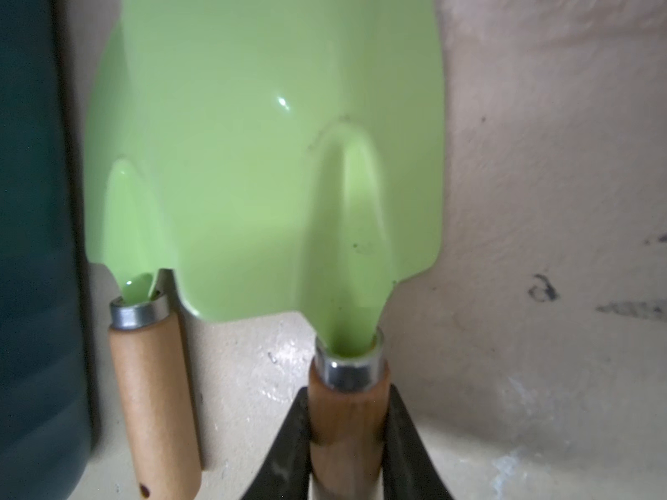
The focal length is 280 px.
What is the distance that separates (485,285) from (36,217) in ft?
0.53

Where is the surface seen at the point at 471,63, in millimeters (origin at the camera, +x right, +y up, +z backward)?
(40, 51, -80)

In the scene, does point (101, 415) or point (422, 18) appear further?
point (101, 415)

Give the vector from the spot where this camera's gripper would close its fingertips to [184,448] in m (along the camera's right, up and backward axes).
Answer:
(-0.067, -0.027, -0.024)

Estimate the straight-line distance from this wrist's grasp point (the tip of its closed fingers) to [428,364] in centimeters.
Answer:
3.1

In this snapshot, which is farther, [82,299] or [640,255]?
[82,299]

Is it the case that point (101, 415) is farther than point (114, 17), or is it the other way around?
point (101, 415)

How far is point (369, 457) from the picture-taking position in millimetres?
75

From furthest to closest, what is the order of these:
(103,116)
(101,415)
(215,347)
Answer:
(101,415)
(215,347)
(103,116)

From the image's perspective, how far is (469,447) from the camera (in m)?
0.10

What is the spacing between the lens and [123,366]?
0.346 feet

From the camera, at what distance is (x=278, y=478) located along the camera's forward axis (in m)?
0.06

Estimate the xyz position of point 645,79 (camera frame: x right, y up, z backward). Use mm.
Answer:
(82, 42, -69)

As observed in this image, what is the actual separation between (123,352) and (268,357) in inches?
2.00

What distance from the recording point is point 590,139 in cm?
7.4

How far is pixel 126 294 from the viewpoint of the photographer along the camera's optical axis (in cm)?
10.8

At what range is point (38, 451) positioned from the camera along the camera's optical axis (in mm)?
119

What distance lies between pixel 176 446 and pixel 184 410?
0.01m

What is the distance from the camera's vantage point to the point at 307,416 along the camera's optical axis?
0.269 ft

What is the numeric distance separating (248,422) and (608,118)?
16.0 centimetres

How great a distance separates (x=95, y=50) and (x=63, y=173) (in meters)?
0.05

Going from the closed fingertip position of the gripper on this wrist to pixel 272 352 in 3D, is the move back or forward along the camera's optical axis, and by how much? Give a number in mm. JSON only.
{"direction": "forward", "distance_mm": 19}

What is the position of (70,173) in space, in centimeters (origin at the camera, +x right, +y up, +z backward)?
(-11.0, 3.0, -12.2)

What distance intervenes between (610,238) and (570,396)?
0.154 feet

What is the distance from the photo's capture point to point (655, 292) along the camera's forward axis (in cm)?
7.4

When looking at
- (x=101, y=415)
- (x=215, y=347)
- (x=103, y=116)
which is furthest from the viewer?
(x=101, y=415)

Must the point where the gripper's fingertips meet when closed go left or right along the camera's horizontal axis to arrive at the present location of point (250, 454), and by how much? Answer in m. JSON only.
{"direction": "left", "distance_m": 0.041}
